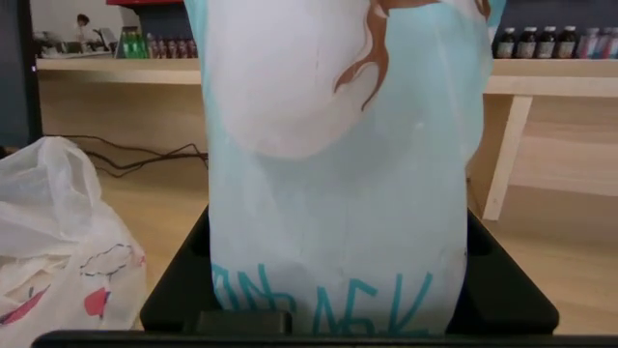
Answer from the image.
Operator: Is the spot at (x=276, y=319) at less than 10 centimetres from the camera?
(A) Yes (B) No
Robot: A
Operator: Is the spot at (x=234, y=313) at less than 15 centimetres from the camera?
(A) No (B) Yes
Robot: B
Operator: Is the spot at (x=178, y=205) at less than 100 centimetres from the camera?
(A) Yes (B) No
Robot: A
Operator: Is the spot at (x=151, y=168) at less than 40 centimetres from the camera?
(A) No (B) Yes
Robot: A
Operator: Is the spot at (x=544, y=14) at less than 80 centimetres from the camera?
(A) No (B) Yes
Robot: A
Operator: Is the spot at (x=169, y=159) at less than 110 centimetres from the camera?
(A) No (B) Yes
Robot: B
